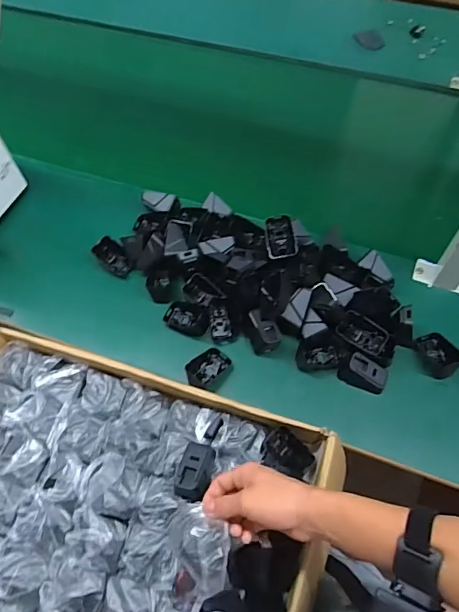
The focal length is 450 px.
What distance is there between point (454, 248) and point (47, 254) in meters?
0.80

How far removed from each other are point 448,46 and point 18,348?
1170 millimetres

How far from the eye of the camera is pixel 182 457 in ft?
2.06

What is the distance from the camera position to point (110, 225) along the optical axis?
1029mm

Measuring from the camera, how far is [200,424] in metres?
0.65

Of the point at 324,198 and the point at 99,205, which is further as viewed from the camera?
the point at 324,198

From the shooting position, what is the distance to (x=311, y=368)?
695 millimetres

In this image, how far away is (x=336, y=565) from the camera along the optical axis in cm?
67.8

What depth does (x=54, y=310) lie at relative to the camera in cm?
102.3

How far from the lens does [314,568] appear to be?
0.55 meters

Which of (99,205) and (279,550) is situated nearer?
(279,550)

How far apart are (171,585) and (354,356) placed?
39.6cm

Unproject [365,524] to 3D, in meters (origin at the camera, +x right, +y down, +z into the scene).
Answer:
(0.123, 0.198, 0.410)

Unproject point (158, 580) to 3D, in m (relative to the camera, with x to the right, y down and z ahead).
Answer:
(-0.088, 0.340, 0.560)

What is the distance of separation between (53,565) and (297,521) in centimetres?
33.8

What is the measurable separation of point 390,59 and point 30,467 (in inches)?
47.19

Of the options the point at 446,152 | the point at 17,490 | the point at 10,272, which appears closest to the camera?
the point at 17,490

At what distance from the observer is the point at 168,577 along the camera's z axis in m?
0.55

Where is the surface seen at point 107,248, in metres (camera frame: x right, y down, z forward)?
(-0.222, -0.105, 0.826)

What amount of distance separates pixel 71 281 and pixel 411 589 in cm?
86.7

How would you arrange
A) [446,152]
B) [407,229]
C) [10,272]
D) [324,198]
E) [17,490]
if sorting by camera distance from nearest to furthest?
1. [17,490]
2. [10,272]
3. [446,152]
4. [407,229]
5. [324,198]

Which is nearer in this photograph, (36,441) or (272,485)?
(272,485)

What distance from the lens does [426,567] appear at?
1.232 feet
